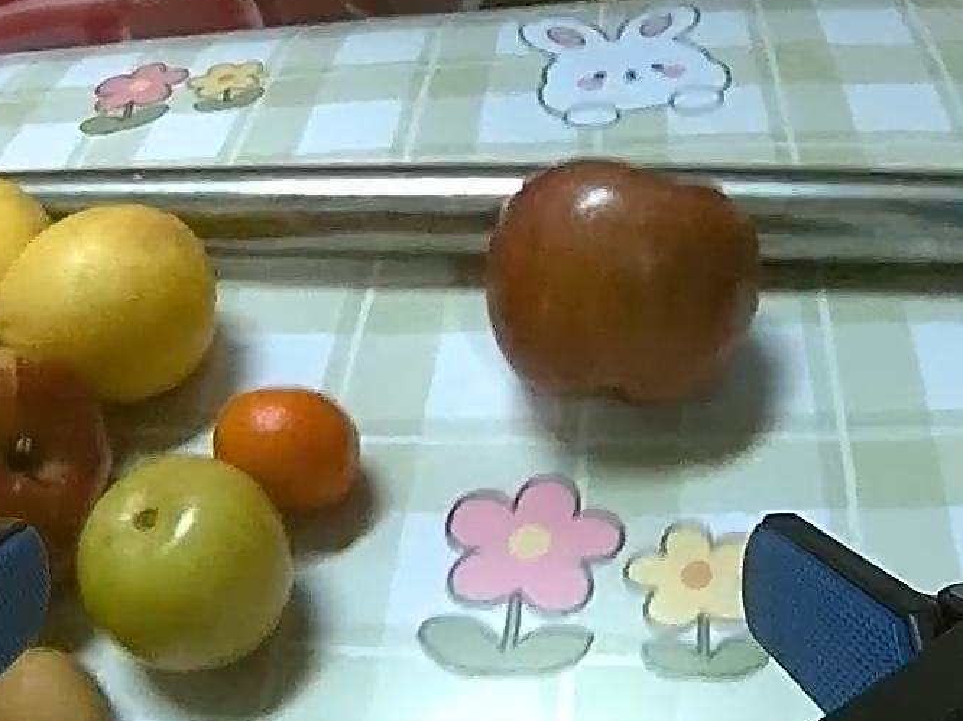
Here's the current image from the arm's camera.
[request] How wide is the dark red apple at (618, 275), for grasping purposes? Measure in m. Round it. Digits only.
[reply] 0.06
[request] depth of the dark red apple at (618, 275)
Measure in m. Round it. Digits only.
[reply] 0.24
